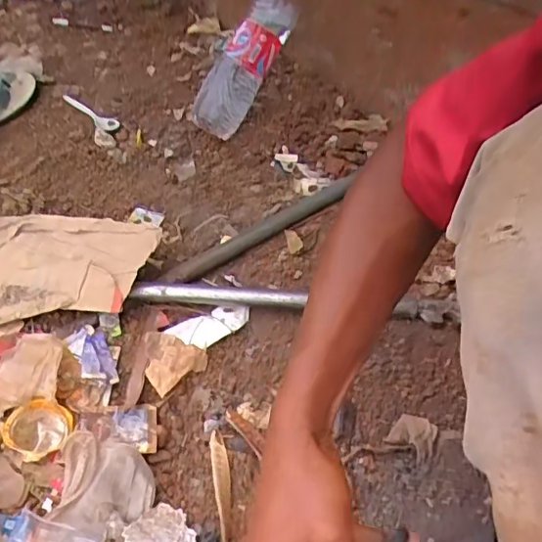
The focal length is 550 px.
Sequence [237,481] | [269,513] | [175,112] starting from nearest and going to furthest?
1. [269,513]
2. [237,481]
3. [175,112]

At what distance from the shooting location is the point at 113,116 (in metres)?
1.02

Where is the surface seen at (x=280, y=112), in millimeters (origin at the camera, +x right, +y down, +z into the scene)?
(17, -287, 994)

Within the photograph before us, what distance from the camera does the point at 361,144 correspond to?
0.94 meters

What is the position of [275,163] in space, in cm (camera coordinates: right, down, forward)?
(0.7, -17.7, 90.7)

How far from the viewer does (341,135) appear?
96.0cm

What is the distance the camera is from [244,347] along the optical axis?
69.2cm

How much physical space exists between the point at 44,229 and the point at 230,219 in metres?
0.26

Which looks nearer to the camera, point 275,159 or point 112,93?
point 275,159

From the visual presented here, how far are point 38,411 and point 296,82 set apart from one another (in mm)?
747

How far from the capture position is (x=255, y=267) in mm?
761

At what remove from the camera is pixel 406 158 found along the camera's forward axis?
1.194 feet

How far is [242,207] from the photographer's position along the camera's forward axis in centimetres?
85.0

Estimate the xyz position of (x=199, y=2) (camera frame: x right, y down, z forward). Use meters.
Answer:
(-0.162, -0.605, 1.241)

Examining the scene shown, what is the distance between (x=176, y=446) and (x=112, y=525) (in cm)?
10.4

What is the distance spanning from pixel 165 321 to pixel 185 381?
0.09 meters

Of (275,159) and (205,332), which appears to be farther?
(275,159)

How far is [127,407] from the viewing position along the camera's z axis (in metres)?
0.62

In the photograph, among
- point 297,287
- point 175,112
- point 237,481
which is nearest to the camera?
point 237,481

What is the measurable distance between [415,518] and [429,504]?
0.072ft

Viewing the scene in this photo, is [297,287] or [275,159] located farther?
[275,159]

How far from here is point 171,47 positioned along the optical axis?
1.16 meters

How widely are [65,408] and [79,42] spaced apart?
35.30 inches
